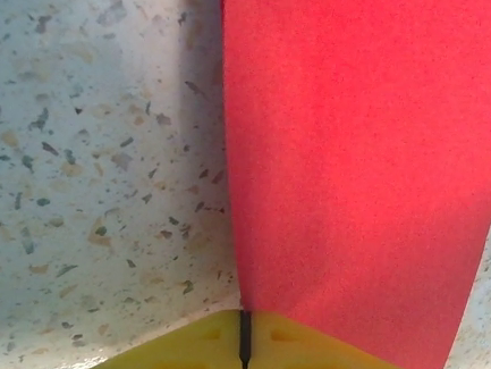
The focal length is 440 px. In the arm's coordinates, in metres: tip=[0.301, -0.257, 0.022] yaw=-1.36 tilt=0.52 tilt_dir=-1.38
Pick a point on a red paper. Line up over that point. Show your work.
Red paper: pixel (388, 24)
Where the gripper would land: (220, 297)
Offset right in the image: about 0.037 m
Offset up in the image: about 0.059 m
Image right, in the arm's axes = (cos(yaw), sin(yaw)) = (cos(-1.36), sin(-1.36)) = (0.209, -0.978)
Image up, in the arm's axes = (-sin(yaw), cos(yaw)) = (0.978, 0.209)
Move = offset right * image right + offset up * image up = 0.037 * (0.209, -0.978) + 0.059 * (0.978, 0.209) = (0.065, -0.024) m
Target = tip + move = (0.301, -0.257) + (0.065, -0.024) = (0.366, -0.281) m
Length of the move = sqrt(0.065^2 + (-0.024)^2) = 0.069 m
Lined up to begin with (within 0.02 m)? 0.069 >= 0.02, so no
